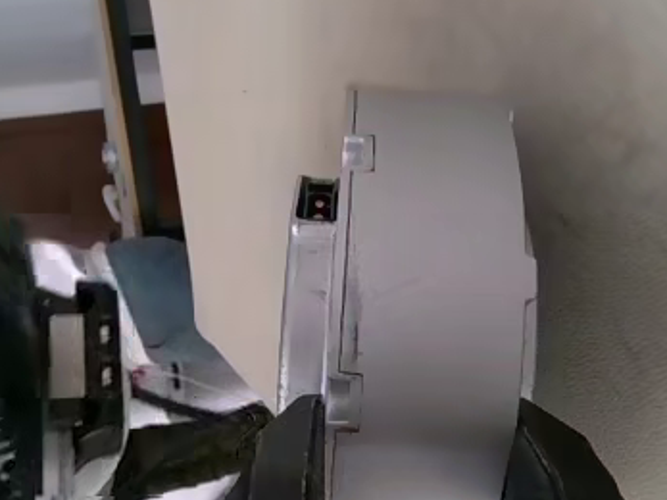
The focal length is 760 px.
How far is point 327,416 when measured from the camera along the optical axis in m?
0.088

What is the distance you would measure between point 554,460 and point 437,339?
0.019 meters

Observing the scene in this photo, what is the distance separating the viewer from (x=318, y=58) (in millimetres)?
271

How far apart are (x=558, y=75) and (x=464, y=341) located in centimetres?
7.8

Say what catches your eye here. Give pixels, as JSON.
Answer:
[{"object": "thin metal lid", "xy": [321, 327]}]

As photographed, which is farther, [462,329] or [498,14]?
[498,14]

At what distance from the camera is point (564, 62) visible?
0.478ft

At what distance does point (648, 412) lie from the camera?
0.140m

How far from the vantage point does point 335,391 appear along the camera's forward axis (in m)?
0.089

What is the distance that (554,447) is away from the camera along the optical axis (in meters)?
0.082

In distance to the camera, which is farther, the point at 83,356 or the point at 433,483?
the point at 83,356

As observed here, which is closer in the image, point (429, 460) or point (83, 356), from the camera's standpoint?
point (429, 460)

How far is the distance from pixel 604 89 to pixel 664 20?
1.7cm

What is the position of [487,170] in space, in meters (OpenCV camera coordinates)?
(0.020, -0.010, 0.100)

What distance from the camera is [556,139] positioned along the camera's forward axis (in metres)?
0.152

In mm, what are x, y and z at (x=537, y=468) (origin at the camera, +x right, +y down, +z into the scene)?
(22, 23, 80)

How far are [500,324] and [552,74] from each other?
0.250 feet

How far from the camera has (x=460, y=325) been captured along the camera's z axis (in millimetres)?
89
